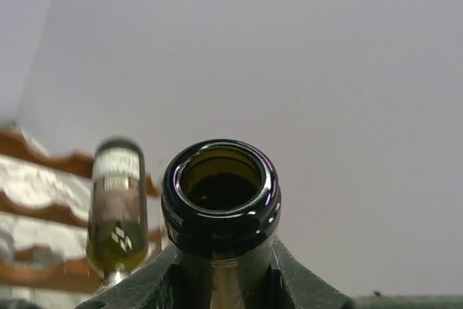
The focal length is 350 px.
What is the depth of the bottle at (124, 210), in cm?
43.3
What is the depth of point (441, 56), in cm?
49.6
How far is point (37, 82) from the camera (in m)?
0.822
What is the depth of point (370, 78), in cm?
54.1
